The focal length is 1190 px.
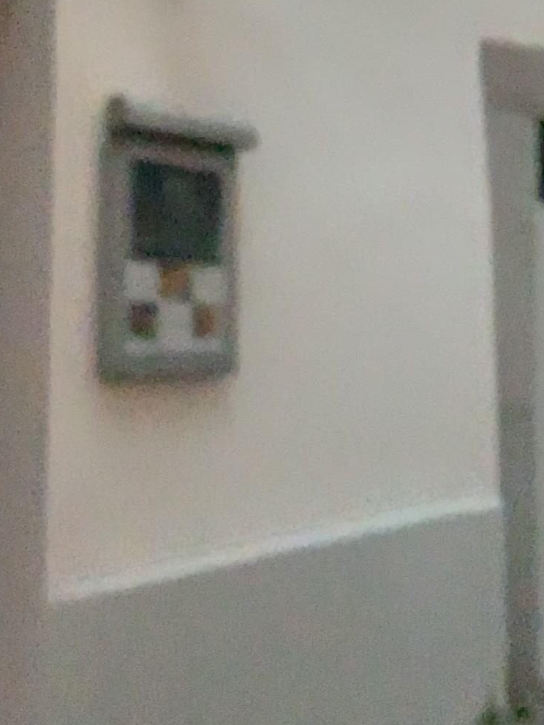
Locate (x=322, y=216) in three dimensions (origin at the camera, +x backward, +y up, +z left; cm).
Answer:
(-308, 38, -13)

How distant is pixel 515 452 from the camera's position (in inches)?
149

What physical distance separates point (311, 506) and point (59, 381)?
87 cm

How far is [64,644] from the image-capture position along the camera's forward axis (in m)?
2.47

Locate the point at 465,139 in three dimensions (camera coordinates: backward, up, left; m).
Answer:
(-3.67, 0.70, -0.61)

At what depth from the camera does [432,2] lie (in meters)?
3.54

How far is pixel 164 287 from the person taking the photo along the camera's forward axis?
256 cm

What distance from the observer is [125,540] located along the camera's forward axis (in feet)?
8.48

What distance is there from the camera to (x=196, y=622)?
2688 millimetres

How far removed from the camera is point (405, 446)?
3.36 metres

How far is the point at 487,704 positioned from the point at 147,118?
6.85 feet

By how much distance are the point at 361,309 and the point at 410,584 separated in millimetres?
773

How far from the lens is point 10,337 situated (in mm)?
2511

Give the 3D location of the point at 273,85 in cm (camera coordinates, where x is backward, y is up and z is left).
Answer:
(-293, 69, 0)

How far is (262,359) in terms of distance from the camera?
9.45ft
